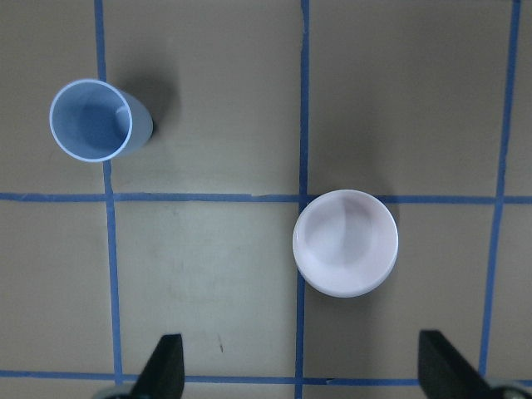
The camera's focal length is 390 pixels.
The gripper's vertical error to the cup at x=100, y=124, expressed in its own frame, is 11.3 centimetres up.
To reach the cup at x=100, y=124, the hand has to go left.
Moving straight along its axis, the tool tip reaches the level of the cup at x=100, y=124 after 29.4 centimetres.
